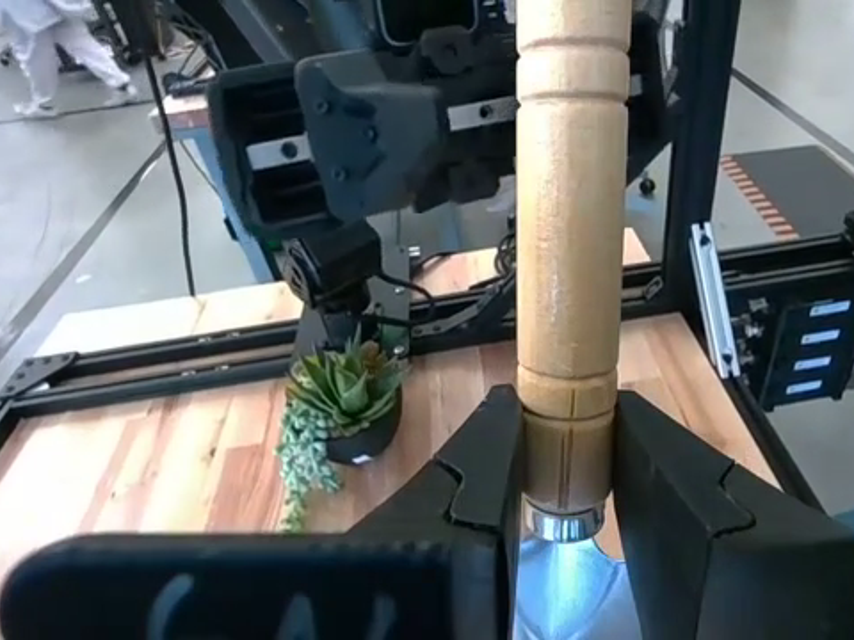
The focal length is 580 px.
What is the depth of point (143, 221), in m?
2.976
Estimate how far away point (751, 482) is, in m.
0.069
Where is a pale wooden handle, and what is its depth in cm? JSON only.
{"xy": [572, 32], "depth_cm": 7.8}
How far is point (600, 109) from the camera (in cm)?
8.2
